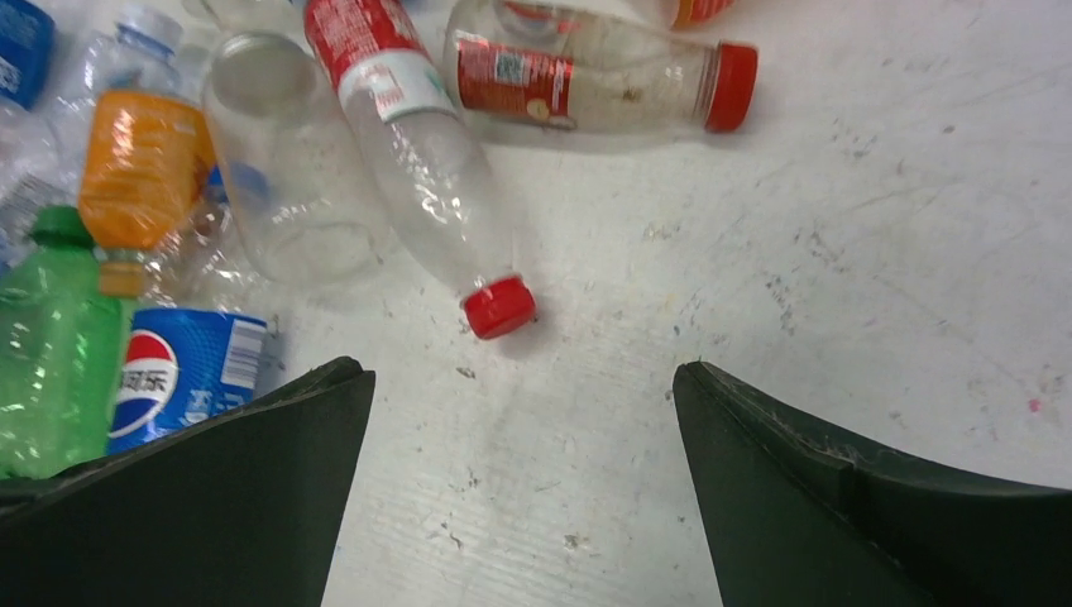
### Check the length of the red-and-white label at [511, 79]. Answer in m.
0.055

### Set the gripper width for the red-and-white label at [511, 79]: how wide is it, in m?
0.031

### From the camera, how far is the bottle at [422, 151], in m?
0.249

